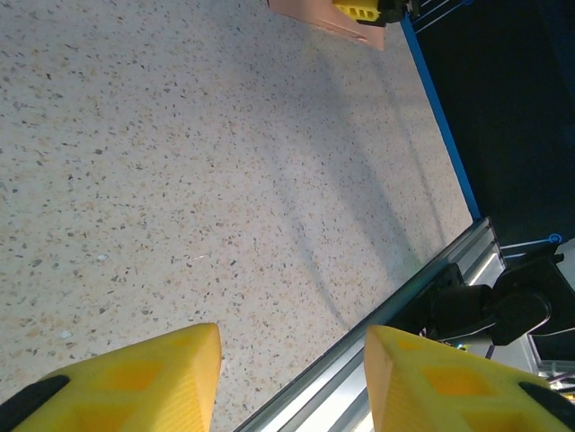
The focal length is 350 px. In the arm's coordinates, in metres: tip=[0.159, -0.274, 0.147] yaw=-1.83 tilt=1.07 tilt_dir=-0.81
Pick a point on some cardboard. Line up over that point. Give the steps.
Cardboard: at (316, 13)
Going straight down, the gripper lands at: (117, 346)
Offset right in the image ≈ 0.150 m
Offset up in the image ≈ 0.364 m
Image right, in the arm's axes = (cos(yaw), sin(yaw)) = (cos(-1.83), sin(-1.83)) = (-0.256, -0.967)
Image up, in the arm's axes = (-sin(yaw), cos(yaw)) = (0.967, -0.256)
Move = offset right × image right + offset up × image up = 0.150 × (-0.256, -0.967) + 0.364 × (0.967, -0.256) = (0.314, -0.238) m
Goal = tip + move = (0.159, -0.274) + (0.314, -0.238) = (0.473, -0.512) m
Length of the move = √(0.314² + (-0.238)²) = 0.394 m
Lined up already (within 0.02 m)? 0.394 ≥ 0.02, so no
